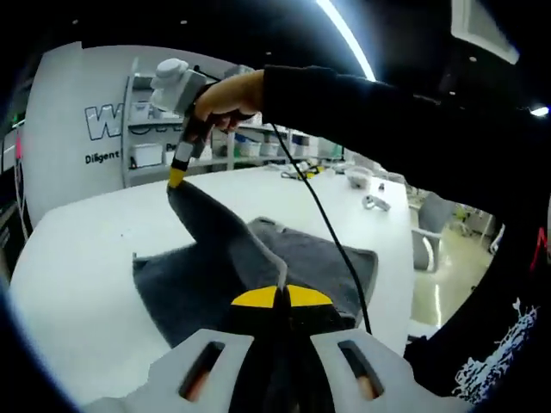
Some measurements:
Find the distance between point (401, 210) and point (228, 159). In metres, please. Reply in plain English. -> Close to 2.354 m.
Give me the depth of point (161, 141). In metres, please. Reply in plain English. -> The depth is 2.145 m.
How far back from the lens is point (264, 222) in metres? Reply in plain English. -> 0.494 m.
